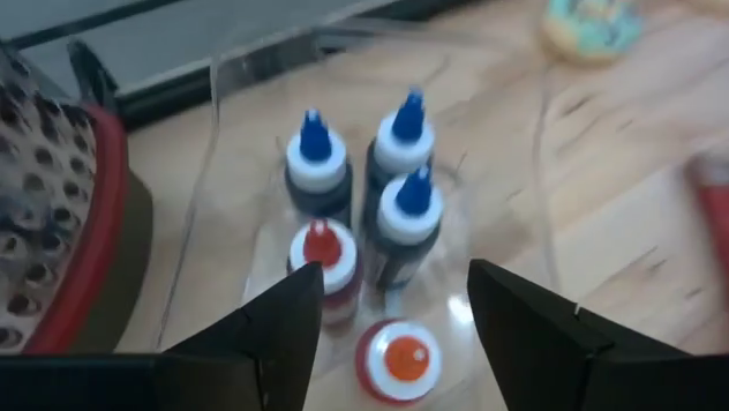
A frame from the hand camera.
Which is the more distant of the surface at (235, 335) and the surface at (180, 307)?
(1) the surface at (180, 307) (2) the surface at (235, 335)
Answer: 1
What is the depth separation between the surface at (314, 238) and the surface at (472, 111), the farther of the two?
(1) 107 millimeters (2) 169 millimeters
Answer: 2
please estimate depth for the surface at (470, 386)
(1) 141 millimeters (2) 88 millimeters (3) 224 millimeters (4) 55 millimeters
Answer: 3
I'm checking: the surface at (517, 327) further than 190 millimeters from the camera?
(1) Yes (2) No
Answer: 2
